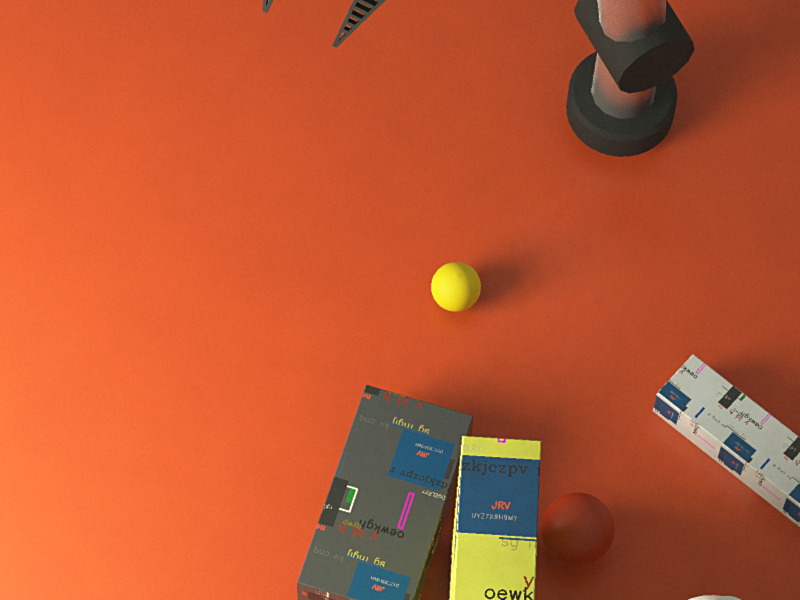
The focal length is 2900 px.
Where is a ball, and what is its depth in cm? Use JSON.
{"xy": [456, 286], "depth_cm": 230.8}
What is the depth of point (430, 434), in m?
2.228
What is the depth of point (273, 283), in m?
2.348
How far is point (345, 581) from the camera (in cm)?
217.5
